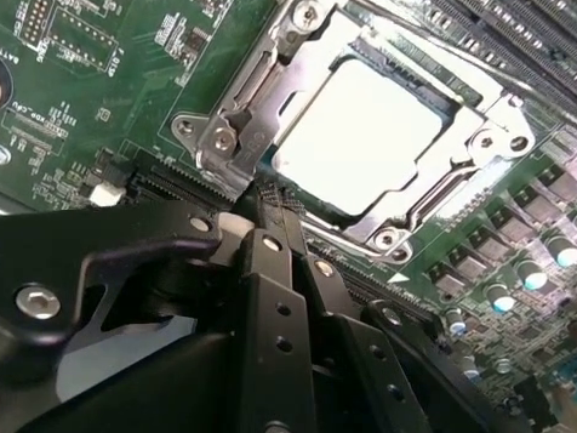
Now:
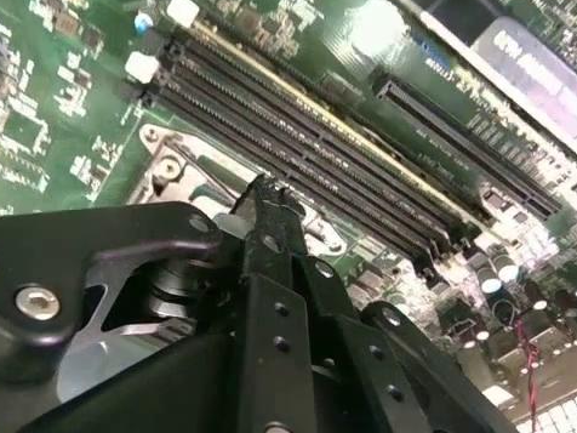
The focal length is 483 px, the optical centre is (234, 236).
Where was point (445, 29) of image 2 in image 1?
out of view
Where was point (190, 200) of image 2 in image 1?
[331, 70]
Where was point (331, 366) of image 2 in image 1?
on the gripper
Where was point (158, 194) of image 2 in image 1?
[283, 64]
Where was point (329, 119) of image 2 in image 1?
out of view
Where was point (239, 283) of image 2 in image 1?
on the gripper
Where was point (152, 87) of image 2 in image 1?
out of view
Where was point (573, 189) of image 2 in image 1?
out of view
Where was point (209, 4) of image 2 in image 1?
out of view
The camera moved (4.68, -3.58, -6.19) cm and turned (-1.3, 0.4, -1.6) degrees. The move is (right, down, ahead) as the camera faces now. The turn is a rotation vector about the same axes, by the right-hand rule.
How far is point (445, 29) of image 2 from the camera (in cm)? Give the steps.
Same point in image 1: out of view, so can't triangulate
Depth ≈ 9.7 cm
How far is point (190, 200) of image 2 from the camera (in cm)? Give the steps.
Same point in image 1: (331, 70)
Lens distortion: small
Corrected for the turn = (331, 70) rotated by (1.3, -0.4, 1.6) degrees = (333, 61)
Disparity in x = 333 - 190 = 143 px
Pixels from centre = 333 - 234 = 99 px
Depth = (focal length · move right - pixels from centre · move ahead) / disparity = (483 · 4.68 - 99 · (-6.19)) / 143 = (2260.44 - (-612.81)) / 143 = 2873.25 / 143 = 20.1 cm
